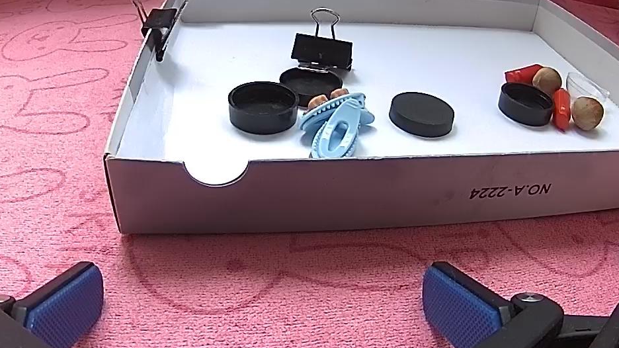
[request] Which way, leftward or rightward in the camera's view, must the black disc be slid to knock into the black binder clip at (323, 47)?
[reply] Leftward
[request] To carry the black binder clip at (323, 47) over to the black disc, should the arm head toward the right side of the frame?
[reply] Yes
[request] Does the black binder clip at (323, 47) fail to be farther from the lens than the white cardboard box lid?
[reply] No
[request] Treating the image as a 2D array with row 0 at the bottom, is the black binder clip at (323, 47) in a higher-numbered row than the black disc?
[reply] Yes
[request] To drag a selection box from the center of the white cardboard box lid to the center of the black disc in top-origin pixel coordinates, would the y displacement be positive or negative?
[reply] Negative
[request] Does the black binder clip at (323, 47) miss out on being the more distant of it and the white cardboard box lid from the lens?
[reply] No
